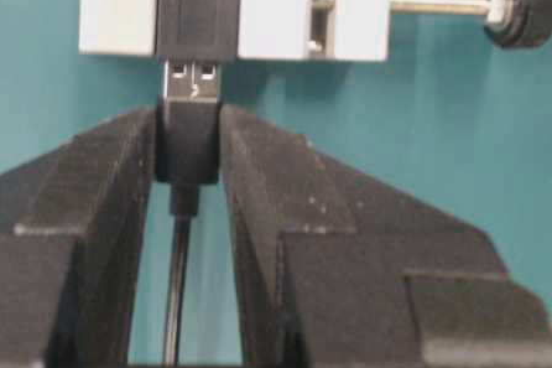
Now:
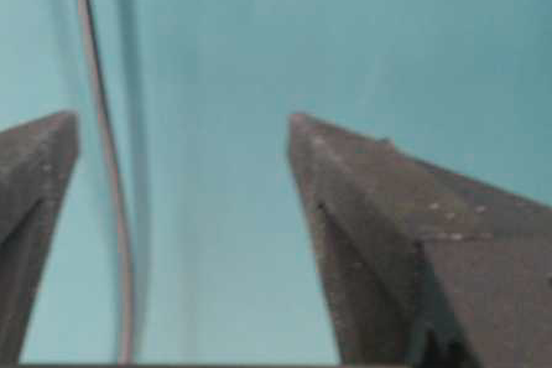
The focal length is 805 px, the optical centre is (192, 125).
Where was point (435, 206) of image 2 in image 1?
on the gripper
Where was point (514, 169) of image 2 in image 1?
out of view
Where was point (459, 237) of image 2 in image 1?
on the gripper
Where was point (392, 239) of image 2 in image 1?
on the gripper
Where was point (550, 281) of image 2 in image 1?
on the gripper
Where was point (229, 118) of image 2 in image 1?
out of view
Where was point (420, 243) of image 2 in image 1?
on the gripper
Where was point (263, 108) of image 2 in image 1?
out of view
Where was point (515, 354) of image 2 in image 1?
on the gripper
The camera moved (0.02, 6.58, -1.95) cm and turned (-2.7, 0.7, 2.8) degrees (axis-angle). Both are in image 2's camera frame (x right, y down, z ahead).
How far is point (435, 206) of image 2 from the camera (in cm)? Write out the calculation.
Match in image 1: it moves with the camera, so can't triangulate
Depth by eye: about 9.3 cm
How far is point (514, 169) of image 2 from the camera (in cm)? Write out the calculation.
Match in image 1: out of view, so can't triangulate
Depth by eye: about 23.0 cm
